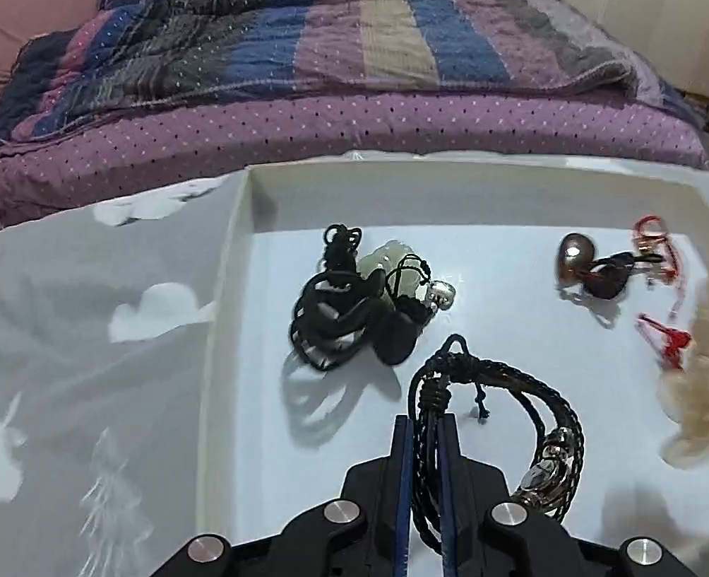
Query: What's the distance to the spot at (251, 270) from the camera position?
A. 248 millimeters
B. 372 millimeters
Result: A. 248 millimeters
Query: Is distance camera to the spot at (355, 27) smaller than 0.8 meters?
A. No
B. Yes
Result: A. No
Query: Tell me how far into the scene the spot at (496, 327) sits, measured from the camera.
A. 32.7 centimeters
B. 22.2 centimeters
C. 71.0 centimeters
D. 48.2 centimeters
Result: B. 22.2 centimeters
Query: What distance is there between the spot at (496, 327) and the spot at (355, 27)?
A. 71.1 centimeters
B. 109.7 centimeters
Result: B. 109.7 centimeters
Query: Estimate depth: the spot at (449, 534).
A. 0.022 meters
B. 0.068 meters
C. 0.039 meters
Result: B. 0.068 meters
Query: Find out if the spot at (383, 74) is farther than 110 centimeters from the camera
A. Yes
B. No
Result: B. No
